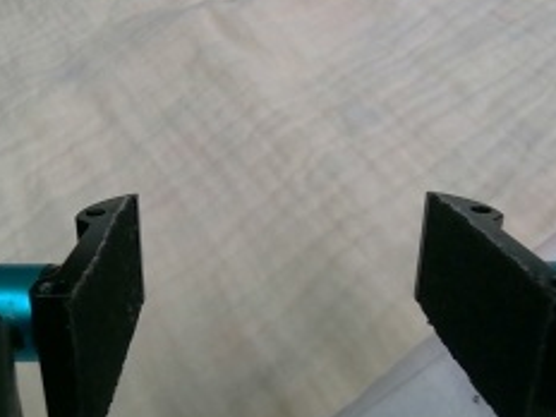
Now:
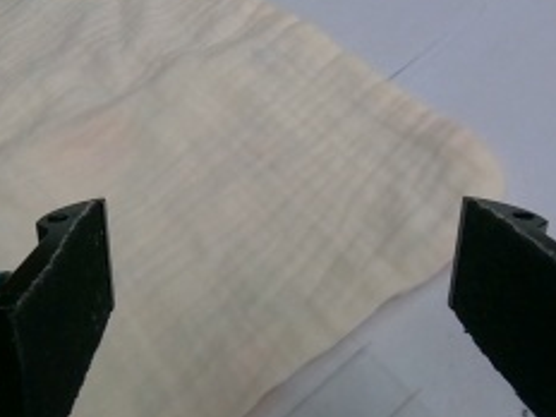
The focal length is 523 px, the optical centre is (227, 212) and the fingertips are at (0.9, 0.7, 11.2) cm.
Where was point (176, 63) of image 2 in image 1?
out of view
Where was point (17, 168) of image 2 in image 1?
[257, 12]
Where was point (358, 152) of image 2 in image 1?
out of view
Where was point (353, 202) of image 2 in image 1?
out of view
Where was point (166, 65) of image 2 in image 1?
out of view
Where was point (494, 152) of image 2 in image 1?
out of view
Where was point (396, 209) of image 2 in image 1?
out of view
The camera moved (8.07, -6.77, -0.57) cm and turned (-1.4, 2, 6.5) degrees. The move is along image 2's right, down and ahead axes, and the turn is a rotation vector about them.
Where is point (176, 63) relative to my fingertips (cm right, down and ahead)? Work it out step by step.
Same point in image 1: out of view, so can't triangulate
Depth ≈ 24.5 cm
Right of the camera = (x - centre x) × depth / focal length = (176 - 227) × 24.5 / 523 = -2.4 cm
Down from the camera = (y - centre y) × depth / focal length = (63 - 212) × 24.5 / 523 = -7.0 cm
From the fingertips = (right, down, depth) - fingertips = (-2.4, -7.0, 24.5) - (0.9, 0.7, 11.2) = (-3.3, -7.7, 13.3) cm
Between the fingers? no
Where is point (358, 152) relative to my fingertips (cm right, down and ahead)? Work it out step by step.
Same point in image 1: out of view, so can't triangulate
Depth ≈ 20.0 cm
Right of the camera = (x - centre x) × depth / focal length = (358 - 227) × 20.0 / 523 = 5.0 cm
Down from the camera = (y - centre y) × depth / focal length = (152 - 212) × 20.0 / 523 = -2.3 cm
From the fingertips = (right, down, depth) - fingertips = (5.0, -2.3, 20.0) - (0.9, 0.7, 11.2) = (4.1, -3.0, 8.8) cm
Between the fingers? no
